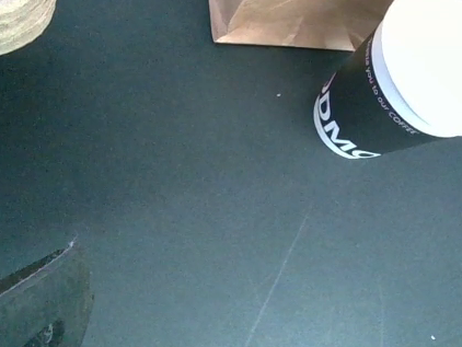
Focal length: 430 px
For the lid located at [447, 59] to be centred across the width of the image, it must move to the left.
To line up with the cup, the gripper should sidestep right.
